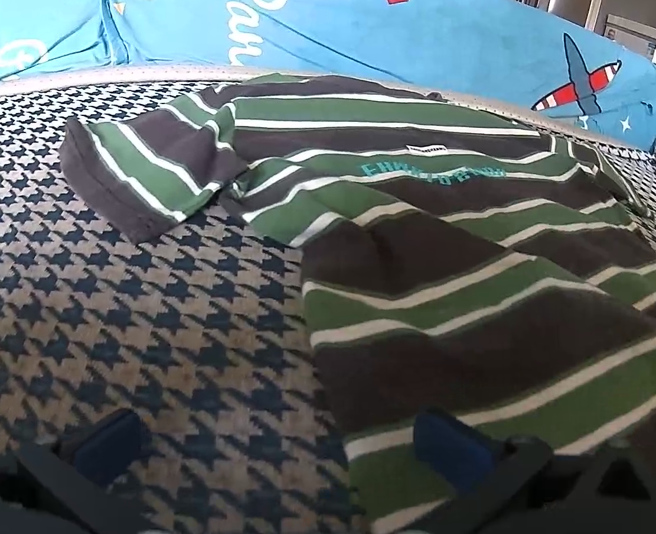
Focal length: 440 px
How far back from the lens is the checked seat cover at (35, 287)?
(A) 369 mm
(B) 197 mm
(C) 105 mm
Answer:
B
How far back from the lens is the shirt at (479, 269)?
(A) 660 mm
(B) 227 mm
(C) 133 mm
(D) 387 mm
Answer:
B
How far back from the lens is the spot at (307, 498)?
(A) 144 mm
(B) 267 mm
Answer:
A
How far back from the lens is the spot at (300, 504)?
(A) 141 mm
(B) 382 mm
(C) 232 mm
(D) 86 mm
Answer:
A
How far back from the lens is the spot at (517, 161)?
(A) 194 mm
(B) 95 mm
(C) 396 mm
(D) 47 mm
Answer:
C
How far back from the lens is the spot at (359, 17)?
(A) 330 mm
(B) 477 mm
Answer:
B
For this image, determine the depth of the spot at (633, 232).
(A) 187 mm
(B) 52 mm
(C) 352 mm
(D) 99 mm
Answer:
C
I'd like the distance from the camera to the spot at (609, 160).
(A) 506 mm
(B) 789 mm
Answer:
A
